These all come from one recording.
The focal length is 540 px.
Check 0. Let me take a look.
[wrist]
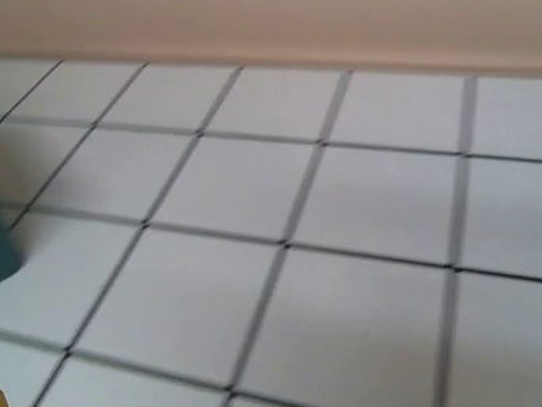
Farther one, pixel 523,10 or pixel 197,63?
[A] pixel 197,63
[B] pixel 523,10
A
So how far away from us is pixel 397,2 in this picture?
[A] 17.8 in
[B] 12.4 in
A
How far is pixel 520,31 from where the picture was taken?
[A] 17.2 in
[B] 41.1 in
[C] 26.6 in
A
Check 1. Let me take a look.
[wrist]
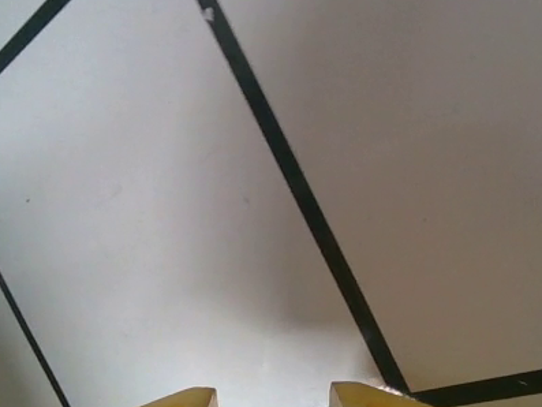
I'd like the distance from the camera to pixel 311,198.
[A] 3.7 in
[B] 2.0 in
A
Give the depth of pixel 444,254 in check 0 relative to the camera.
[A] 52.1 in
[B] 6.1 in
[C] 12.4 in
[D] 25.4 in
C
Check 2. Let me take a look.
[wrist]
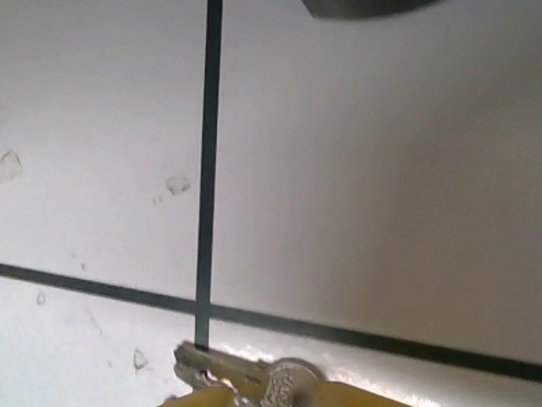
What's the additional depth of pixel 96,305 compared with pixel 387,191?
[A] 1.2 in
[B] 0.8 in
A
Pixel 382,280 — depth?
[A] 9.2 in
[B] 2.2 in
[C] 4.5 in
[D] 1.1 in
C
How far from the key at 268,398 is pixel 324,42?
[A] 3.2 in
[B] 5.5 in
A
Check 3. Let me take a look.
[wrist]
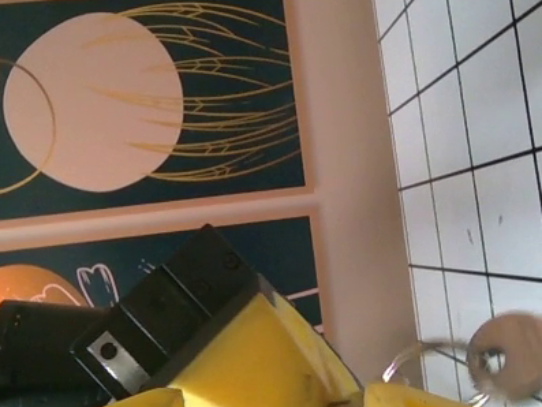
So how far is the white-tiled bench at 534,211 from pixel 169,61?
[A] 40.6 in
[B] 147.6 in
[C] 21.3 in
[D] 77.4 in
C
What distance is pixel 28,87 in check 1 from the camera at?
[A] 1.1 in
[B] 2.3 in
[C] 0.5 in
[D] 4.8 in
D
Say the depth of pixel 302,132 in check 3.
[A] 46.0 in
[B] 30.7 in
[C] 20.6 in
B
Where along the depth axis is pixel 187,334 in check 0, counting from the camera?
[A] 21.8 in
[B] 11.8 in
B
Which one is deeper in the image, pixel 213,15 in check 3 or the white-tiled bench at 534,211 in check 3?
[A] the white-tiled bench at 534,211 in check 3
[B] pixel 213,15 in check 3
B
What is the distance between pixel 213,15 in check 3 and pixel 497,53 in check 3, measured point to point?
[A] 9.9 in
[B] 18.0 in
B
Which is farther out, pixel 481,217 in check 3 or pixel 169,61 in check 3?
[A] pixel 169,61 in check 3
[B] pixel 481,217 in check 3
A
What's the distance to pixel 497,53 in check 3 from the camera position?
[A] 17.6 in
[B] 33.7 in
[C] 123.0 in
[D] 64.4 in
A
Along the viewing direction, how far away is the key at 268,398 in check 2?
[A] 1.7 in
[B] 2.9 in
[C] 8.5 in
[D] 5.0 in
D
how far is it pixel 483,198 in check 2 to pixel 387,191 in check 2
0.7 in
